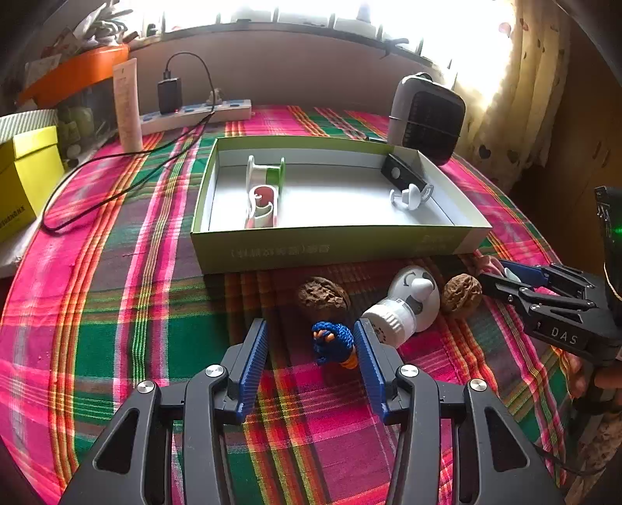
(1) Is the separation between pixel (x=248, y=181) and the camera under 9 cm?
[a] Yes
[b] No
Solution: b
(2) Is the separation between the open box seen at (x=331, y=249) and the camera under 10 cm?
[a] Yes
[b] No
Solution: b
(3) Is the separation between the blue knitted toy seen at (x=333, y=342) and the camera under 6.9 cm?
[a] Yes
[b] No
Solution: b
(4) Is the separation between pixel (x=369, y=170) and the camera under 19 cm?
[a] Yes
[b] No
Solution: b
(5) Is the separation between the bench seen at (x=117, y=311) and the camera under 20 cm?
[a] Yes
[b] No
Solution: a
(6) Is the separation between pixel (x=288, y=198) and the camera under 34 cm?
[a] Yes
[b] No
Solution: a
